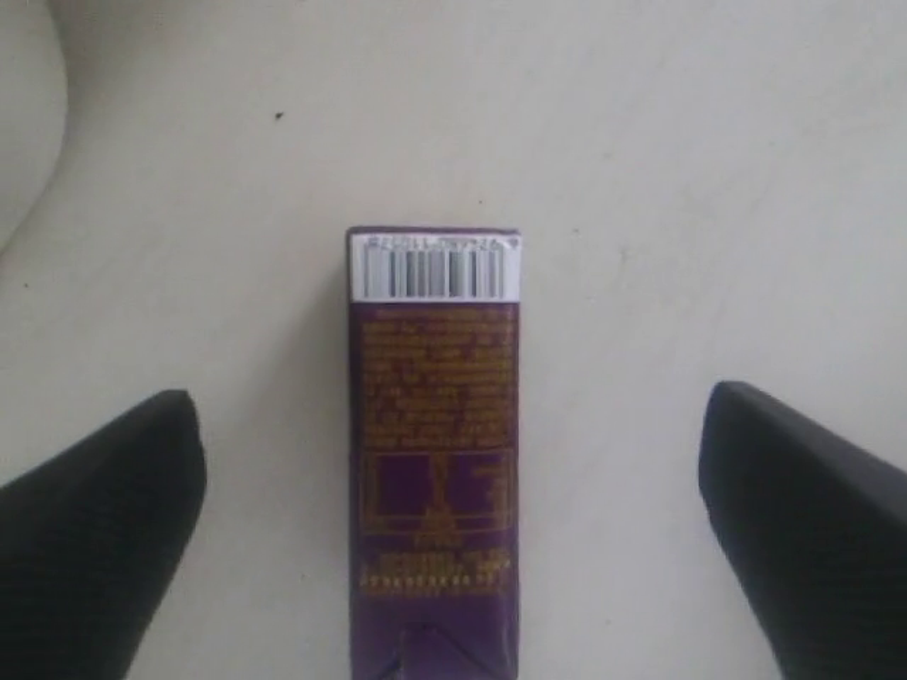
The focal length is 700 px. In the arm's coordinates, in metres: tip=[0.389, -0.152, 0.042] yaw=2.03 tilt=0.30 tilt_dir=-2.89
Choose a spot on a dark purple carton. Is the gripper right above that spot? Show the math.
Dark purple carton: at (432, 291)
Spot straight below the gripper: (459, 490)
Gap right in the image ≈ -0.005 m
Gap up in the image ≈ 0.035 m
Image right, in the arm's axes = (cos(yaw), sin(yaw)) = (cos(2.03), sin(2.03)) = (-0.443, 0.896)
Image up, in the arm's axes = (-sin(yaw), cos(yaw)) = (-0.896, -0.443)
Move = gap right × image right + gap up × image up = -0.005 × (-0.443, 0.896) + 0.035 × (-0.896, -0.443) = (-0.029, -0.020) m
Goal = tip + move = (0.389, -0.152) + (-0.029, -0.020) = (0.360, -0.172) m
Length of the move = √((-0.029)² + (-0.020)²) = 0.035 m
Lined up (within 0.02 m)? 0.035 ≥ 0.02, so no
